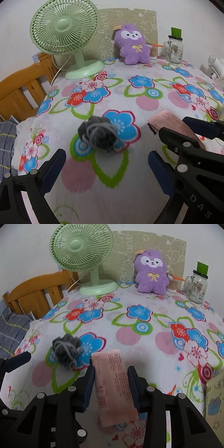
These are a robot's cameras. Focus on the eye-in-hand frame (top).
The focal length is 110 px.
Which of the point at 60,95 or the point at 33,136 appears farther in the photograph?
the point at 60,95

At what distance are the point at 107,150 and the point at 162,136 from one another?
0.288 ft

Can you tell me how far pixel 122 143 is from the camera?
0.541 feet

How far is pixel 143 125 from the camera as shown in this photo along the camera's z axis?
7.30 inches

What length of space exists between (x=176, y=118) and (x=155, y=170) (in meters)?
0.08

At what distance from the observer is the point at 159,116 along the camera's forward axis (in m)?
0.13

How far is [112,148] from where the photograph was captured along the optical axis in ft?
0.48

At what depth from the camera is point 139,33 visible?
0.37m

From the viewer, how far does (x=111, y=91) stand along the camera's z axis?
0.27 meters

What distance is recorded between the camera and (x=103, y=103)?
0.802 ft

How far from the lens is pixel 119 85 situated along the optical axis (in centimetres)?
29.5

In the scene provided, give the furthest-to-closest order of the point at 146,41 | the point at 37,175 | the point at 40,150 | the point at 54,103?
the point at 146,41
the point at 54,103
the point at 40,150
the point at 37,175

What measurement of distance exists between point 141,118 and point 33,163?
0.23m

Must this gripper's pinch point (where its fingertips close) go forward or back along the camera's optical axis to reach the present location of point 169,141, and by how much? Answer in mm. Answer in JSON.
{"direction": "back", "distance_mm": 39}

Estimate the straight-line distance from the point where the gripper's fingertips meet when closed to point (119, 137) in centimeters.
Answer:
5.1

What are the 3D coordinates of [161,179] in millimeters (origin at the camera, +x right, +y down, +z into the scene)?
(41, 53, 66)

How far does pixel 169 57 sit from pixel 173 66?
74 mm

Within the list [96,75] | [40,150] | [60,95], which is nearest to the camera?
[40,150]

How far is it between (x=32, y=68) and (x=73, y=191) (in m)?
0.58

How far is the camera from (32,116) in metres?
0.61

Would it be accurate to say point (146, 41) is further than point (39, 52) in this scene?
Yes

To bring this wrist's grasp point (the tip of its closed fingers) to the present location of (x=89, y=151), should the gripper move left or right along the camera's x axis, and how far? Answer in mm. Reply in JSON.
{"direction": "left", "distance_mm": 30}

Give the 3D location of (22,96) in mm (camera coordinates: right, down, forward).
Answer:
(-571, -114, 498)

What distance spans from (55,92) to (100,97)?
0.584 feet

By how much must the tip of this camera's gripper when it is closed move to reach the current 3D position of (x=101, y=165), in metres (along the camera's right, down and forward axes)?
(-0.007, 0.034, 0.014)

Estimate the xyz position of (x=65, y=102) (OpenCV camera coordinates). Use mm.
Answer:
(-125, -27, 269)

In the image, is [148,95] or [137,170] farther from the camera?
[148,95]
